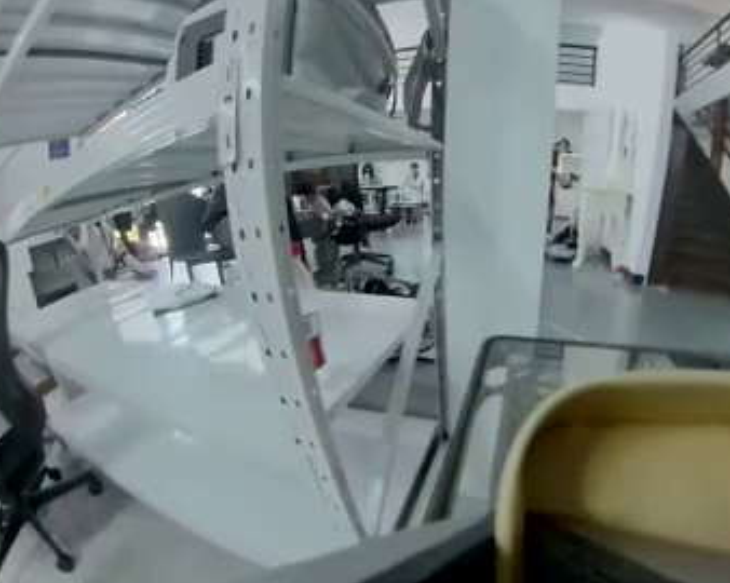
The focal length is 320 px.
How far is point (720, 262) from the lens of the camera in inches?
71.47

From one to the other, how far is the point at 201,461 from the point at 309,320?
75.2 cm

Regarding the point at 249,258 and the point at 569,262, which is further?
the point at 569,262

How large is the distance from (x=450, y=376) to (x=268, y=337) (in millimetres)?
557

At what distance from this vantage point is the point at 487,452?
1.035ft

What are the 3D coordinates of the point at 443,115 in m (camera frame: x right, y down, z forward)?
(0.144, -0.386, 0.682)

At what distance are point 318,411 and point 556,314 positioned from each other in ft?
6.235

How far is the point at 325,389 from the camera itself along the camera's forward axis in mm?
527

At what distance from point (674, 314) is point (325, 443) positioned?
2.369 metres

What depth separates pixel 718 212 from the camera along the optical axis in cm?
214.2

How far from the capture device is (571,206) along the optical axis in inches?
138.81

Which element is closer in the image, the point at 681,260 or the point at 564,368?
the point at 564,368

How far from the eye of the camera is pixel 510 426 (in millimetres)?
341

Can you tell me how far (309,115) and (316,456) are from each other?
432 millimetres

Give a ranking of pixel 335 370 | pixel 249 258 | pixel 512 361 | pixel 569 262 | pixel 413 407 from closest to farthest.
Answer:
pixel 249 258 < pixel 512 361 < pixel 335 370 < pixel 413 407 < pixel 569 262

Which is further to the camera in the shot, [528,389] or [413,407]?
[413,407]

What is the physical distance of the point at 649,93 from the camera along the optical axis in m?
1.821

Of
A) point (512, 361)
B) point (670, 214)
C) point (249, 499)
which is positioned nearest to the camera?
point (512, 361)

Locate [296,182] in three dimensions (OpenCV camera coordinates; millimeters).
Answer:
(-378, -580, 1866)

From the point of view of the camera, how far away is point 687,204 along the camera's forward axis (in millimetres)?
2308

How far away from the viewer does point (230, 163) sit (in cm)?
30.8

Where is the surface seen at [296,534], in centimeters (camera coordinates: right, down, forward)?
(-19.8, 53.5, 66.5)

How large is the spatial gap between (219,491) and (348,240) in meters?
1.054
